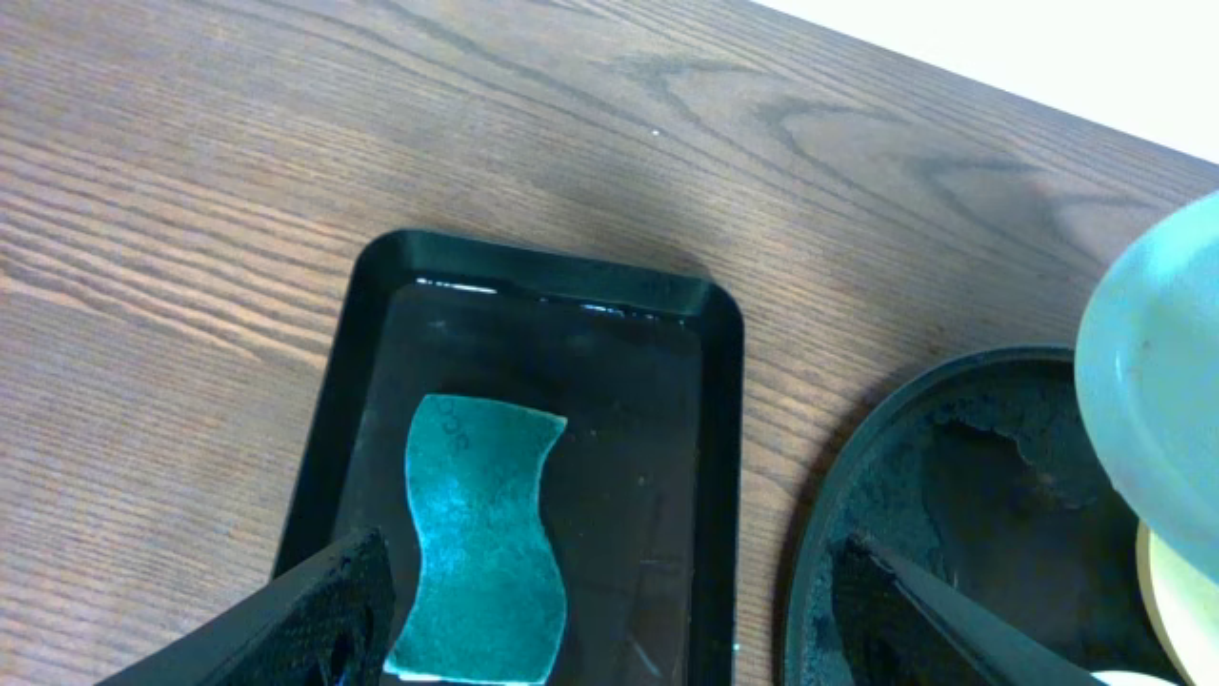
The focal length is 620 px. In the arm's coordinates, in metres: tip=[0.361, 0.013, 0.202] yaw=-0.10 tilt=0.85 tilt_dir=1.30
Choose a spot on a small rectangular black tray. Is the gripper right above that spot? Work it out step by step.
Small rectangular black tray: pixel (595, 342)
Where the gripper would land: (529, 577)
Error right in the image ~ 0.029 m
Error up in the image ~ 0.119 m
Image right, in the arm's axes = (cos(yaw), sin(yaw)) = (cos(-0.10), sin(-0.10)) = (0.995, -0.100)
Image up, in the arm's axes = (-sin(yaw), cos(yaw)) = (0.100, 0.995)
Move = error right * image right + error up * image up = 0.029 * (0.995, -0.100) + 0.119 * (0.100, 0.995) = (0.041, 0.116) m
Target = tip + move = (0.361, 0.013) + (0.041, 0.116) = (0.402, 0.129) m
Distance to move = sqrt(0.041**2 + 0.116**2) = 0.123 m
Lined up (within 0.02 m)? 0.123 >= 0.02, so no
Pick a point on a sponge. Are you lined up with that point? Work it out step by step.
Sponge: pixel (480, 637)
Where the gripper would land: (529, 577)
Error right in the image ~ -0.018 m
Error up in the image ~ -0.023 m
Image right, in the arm's axes = (cos(yaw), sin(yaw)) = (cos(-0.10), sin(-0.10)) = (0.995, -0.100)
Image up, in the arm's axes = (-sin(yaw), cos(yaw)) = (0.100, 0.995)
Move = error right * image right + error up * image up = -0.018 * (0.995, -0.100) + (-0.023) * (0.100, 0.995) = (-0.020, -0.021) m
Target = tip + move = (0.361, 0.013) + (-0.020, -0.021) = (0.341, -0.008) m
Distance to move = sqrt((-0.020)**2 + (-0.021)**2) = 0.029 m
Lined up (within 0.02 m)? 0.029 >= 0.02, so no
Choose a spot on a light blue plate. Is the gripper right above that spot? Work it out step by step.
Light blue plate: pixel (1149, 332)
Where the gripper would land: (529, 577)
Error right in the image ~ 0.241 m
Error up in the image ~ 0.096 m
Image right, in the arm's axes = (cos(yaw), sin(yaw)) = (cos(-0.10), sin(-0.10)) = (0.995, -0.100)
Image up, in the arm's axes = (-sin(yaw), cos(yaw)) = (0.100, 0.995)
Move = error right * image right + error up * image up = 0.241 * (0.995, -0.100) + 0.096 * (0.100, 0.995) = (0.249, 0.071) m
Target = tip + move = (0.361, 0.013) + (0.249, 0.071) = (0.610, 0.084) m
Distance to move = sqrt(0.249**2 + 0.071**2) = 0.259 m
Lined up (within 0.02 m)? 0.259 >= 0.02, so no
